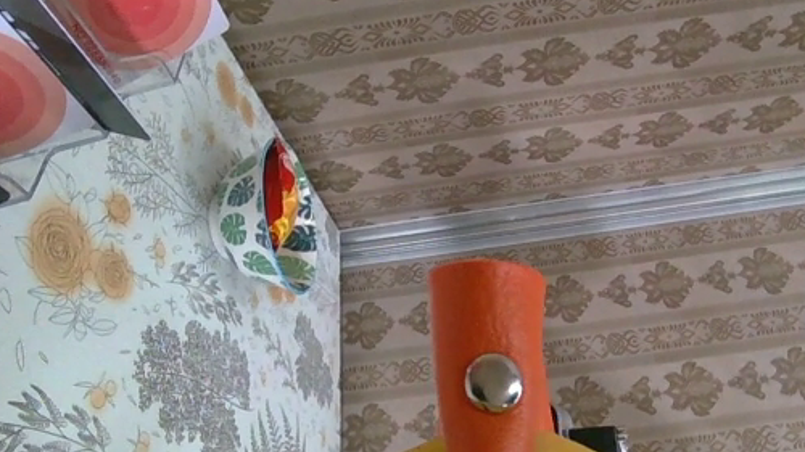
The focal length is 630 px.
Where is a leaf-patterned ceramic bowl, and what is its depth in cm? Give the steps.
Location: (240, 232)
Opposite edges: (257, 152), (266, 281)
Span in pixels = sqrt((266 - 257)^2 + (281 - 152)^2) = 129 px
Real span ≈ 9.3 cm
Distance from the camera = focal length * real span / span in pixels = 630 * 9.3 / 129 = 45.4 cm
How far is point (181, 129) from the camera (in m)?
0.443
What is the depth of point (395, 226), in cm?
88.0
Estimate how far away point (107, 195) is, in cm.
34.7
